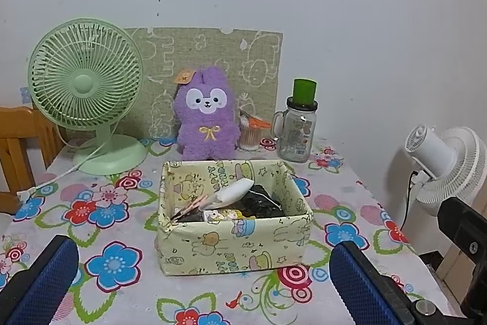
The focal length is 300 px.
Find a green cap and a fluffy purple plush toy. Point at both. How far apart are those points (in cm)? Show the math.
Green cap: at (304, 92), depth ≈ 63.2 cm
Fluffy purple plush toy: at (206, 118), depth ≈ 66.1 cm
Difference across the image ≈ 22.2 cm
Depth difference = 66.1 - 63.2 = 2.9 cm
Straight-line distance = sqrt(difference across the image^2 + depth difference^2) = sqrt(22.2^2 + 2.9^2) = 22.4 cm
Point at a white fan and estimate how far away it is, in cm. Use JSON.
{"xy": [445, 162], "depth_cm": 66.0}
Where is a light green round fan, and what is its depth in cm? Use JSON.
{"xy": [86, 86], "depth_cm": 49.4}
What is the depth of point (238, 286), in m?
0.381
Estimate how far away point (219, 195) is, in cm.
40.6
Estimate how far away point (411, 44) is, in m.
0.703
